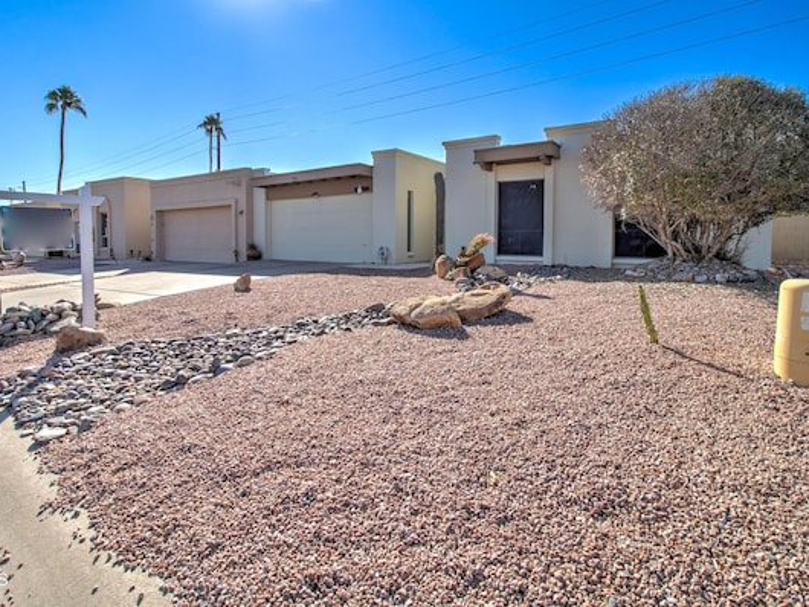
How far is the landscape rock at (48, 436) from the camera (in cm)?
431.2
